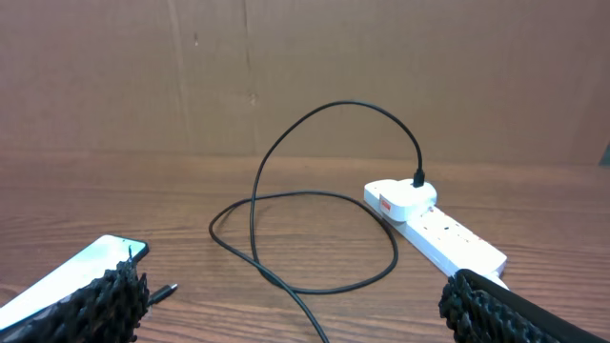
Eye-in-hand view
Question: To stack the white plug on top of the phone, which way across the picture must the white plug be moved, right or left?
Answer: Left

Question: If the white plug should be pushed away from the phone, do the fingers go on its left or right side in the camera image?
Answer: Left

